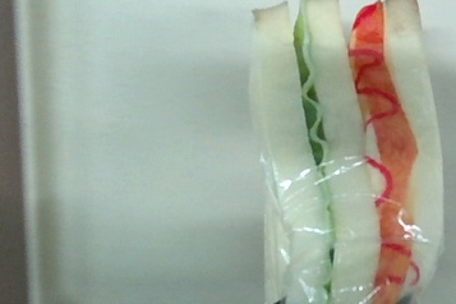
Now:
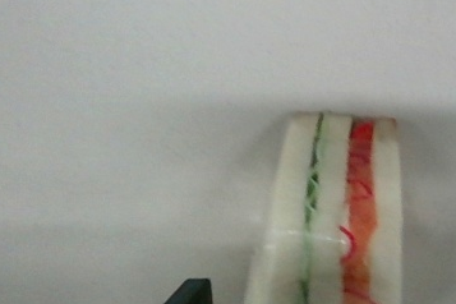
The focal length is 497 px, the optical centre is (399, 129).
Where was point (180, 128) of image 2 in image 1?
hidden
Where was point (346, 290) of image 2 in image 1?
moved
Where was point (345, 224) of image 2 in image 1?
moved
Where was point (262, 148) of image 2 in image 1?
hidden
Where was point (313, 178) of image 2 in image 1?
moved
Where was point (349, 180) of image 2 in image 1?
moved
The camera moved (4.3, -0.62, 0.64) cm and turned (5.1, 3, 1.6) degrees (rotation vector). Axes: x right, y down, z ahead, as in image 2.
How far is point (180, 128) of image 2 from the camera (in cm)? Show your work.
Match in image 1: hidden, so can't triangulate
Estimated depth ≈ 20.9 cm
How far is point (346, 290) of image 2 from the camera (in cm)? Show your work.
Match in image 1: it moved, so can't triangulate
Estimated depth ≈ 16.1 cm
